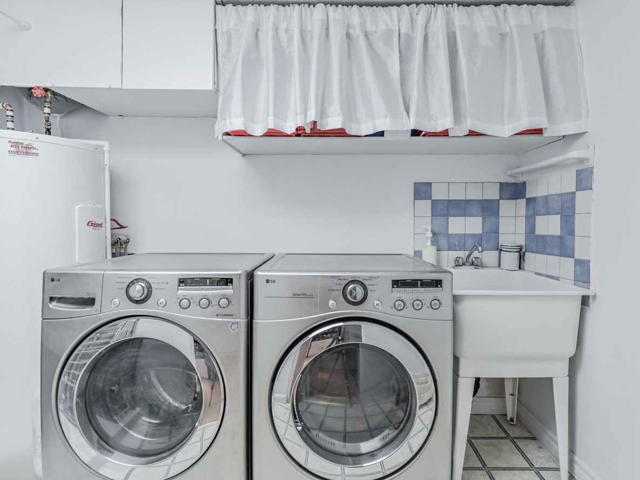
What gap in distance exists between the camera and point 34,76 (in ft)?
5.57

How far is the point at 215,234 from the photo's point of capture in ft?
7.29

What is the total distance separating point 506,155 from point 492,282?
767 mm

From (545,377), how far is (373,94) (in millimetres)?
1501

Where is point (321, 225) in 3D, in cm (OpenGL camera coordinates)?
(1, 9, -222)

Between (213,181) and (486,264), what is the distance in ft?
5.67

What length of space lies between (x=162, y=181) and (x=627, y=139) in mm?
2279

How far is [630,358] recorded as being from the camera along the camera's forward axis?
1.39 metres

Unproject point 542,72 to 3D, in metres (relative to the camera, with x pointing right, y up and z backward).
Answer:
(1.05, 0.79, -1.73)

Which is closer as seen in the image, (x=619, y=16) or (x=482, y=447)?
(x=619, y=16)

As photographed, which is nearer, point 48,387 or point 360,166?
point 48,387

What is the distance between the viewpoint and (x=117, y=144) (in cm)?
220

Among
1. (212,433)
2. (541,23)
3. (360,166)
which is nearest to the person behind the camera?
(212,433)

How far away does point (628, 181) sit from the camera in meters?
1.41

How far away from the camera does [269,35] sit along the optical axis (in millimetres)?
1698

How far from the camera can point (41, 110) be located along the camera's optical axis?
2.17 m

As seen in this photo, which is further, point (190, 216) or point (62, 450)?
point (190, 216)

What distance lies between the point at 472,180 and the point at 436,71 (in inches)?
29.8

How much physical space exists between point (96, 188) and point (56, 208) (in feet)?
0.75

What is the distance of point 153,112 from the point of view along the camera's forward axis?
2.10 m

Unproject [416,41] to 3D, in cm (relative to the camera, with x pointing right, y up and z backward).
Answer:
(45, 92, -170)

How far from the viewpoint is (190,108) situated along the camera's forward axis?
2004mm

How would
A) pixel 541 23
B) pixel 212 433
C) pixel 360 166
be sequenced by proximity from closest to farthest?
pixel 212 433 → pixel 541 23 → pixel 360 166
